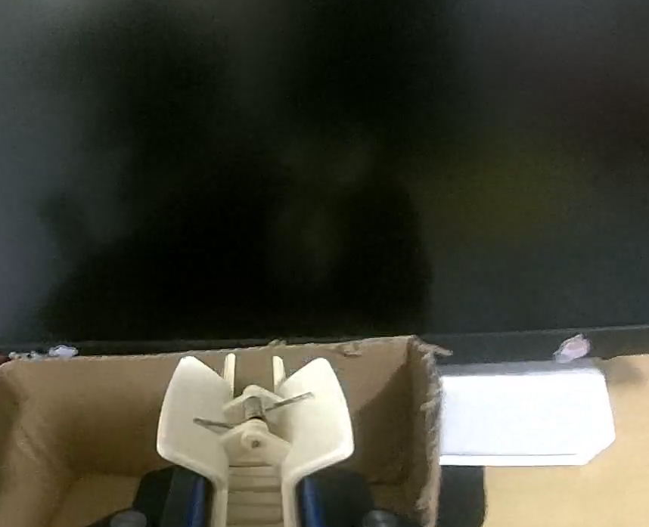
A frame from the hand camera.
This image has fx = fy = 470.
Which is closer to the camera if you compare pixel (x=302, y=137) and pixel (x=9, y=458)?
I'd say pixel (x=302, y=137).
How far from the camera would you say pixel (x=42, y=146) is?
Somewhere near 6.4 in.
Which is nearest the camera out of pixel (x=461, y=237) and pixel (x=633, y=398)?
The closer one is pixel (x=461, y=237).
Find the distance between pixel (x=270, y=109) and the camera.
Somewhere near 5.9 in.
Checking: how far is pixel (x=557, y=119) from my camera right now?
Close to 5.4 in.
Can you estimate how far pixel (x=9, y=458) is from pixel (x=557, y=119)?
I'd say 12.3 in.
